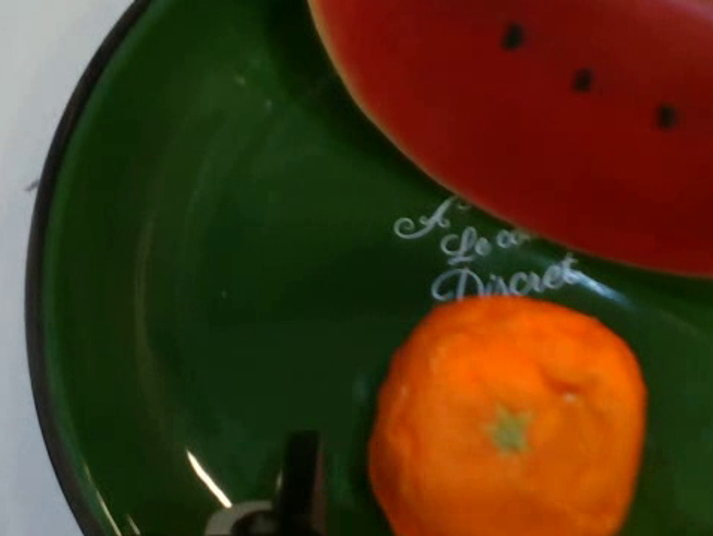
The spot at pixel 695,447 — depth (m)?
approx. 0.228 meters
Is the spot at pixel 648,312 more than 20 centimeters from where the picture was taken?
yes
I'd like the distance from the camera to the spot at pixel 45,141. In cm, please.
approx. 25.3 centimeters
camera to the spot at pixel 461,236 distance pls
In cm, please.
approx. 24.3 centimeters
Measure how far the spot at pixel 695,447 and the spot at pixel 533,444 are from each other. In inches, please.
approx. 2.7 inches
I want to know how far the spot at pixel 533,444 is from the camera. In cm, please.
approx. 18.2 centimeters
